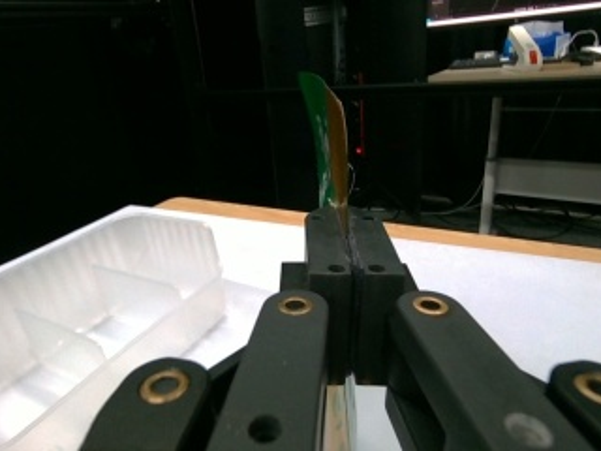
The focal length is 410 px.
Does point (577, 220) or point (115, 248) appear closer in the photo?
point (115, 248)

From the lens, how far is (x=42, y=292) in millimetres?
368

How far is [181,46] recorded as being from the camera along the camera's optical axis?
146.1 centimetres

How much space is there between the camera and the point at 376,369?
0.272 ft

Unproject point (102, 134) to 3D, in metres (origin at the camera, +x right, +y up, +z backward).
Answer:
(-0.672, 0.310, -1.386)

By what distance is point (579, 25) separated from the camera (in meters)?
1.512

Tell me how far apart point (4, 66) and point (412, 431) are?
1.422m

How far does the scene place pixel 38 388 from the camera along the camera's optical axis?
34.4 centimetres

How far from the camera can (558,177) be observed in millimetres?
1525

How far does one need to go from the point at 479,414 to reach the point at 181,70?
163.4 centimetres

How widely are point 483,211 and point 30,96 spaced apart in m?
1.610

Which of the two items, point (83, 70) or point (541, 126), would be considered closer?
point (83, 70)

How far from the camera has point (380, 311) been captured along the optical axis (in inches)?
3.19

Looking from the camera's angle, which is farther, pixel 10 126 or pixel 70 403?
pixel 10 126

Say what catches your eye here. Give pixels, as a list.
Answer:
- packet (333, 141)

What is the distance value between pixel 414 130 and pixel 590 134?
0.632 m

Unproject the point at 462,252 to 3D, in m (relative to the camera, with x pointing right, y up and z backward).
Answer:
(0.184, -0.031, -0.458)

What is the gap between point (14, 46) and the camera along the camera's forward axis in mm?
1132
